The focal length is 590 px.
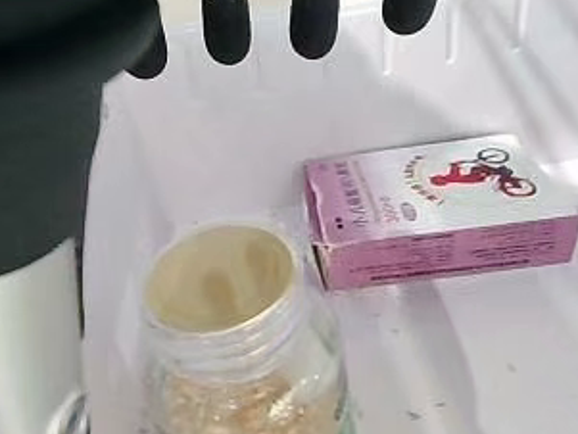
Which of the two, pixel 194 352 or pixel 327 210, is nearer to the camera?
pixel 194 352

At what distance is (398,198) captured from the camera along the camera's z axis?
269mm

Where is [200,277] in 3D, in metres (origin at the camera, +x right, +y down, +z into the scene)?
(-0.022, 0.015, 0.147)

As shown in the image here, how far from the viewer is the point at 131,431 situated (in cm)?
21.6

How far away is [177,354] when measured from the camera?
13.5cm

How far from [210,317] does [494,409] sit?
0.415ft

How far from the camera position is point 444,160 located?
0.290 m

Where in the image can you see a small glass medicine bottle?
(256, 408)

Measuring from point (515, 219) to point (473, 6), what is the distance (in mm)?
100

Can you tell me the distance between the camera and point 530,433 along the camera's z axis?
0.674 feet

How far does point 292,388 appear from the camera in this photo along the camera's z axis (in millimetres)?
147

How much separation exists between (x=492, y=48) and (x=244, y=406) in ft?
0.708

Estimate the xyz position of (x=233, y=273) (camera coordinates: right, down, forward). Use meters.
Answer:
(-0.014, 0.014, 0.146)

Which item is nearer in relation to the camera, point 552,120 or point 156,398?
point 156,398

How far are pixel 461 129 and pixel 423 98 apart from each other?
2.7 centimetres

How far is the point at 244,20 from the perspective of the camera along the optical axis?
0.152 meters

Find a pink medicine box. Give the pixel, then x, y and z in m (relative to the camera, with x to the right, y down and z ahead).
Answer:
(436,214), at (0.064, -0.001, 0.258)

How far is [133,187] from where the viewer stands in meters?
0.286
